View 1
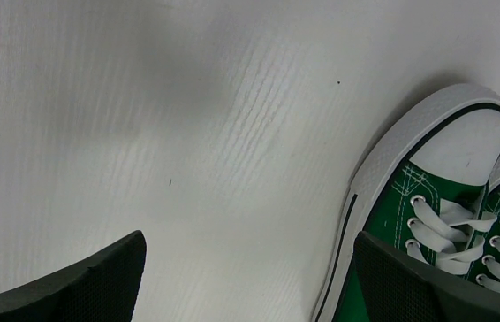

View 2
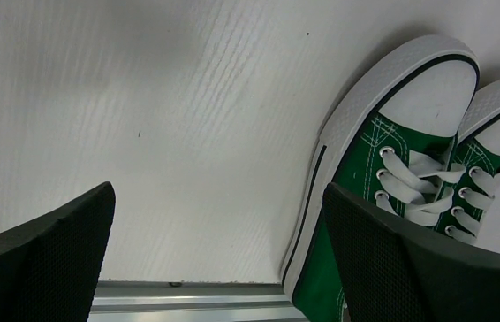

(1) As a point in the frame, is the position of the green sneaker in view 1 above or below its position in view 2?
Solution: below
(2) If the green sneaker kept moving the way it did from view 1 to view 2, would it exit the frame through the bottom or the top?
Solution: the top
